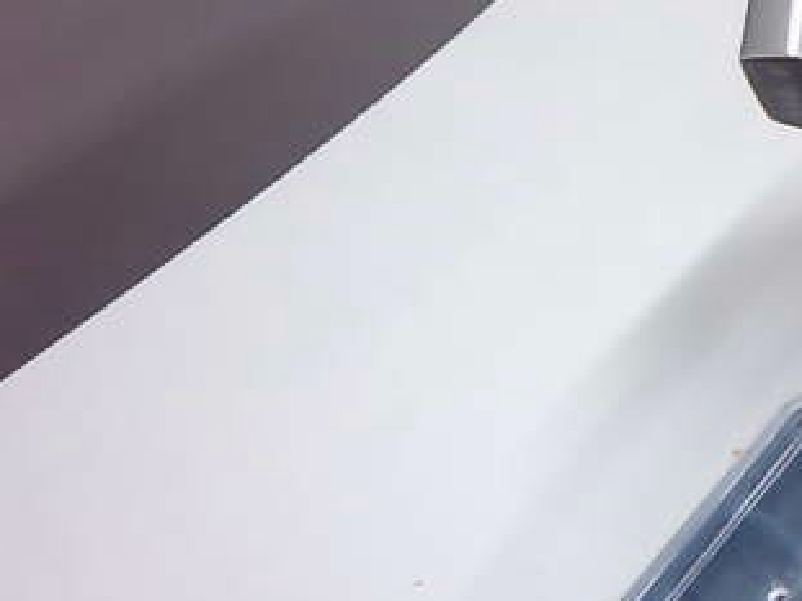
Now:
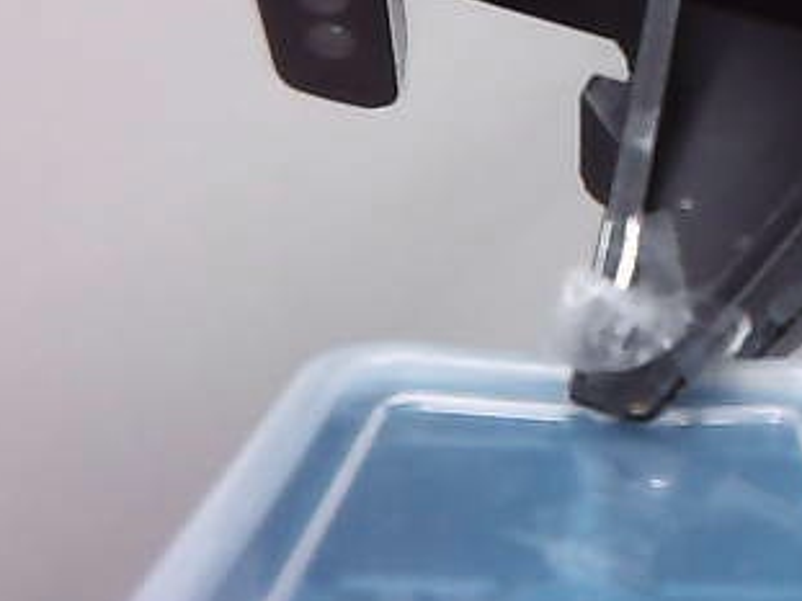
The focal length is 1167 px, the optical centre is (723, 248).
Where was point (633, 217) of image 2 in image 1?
moved
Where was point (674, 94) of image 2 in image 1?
moved
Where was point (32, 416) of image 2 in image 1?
out of view
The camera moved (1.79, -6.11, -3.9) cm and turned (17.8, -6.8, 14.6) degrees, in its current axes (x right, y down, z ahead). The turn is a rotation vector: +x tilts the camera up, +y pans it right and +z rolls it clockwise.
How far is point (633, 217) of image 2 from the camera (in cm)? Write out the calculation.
Match in image 1: it moved, so can't triangulate
Depth by eye ~ 14.1 cm
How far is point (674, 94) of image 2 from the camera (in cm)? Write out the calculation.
Match in image 1: it moved, so can't triangulate
Depth by eye ~ 15.3 cm
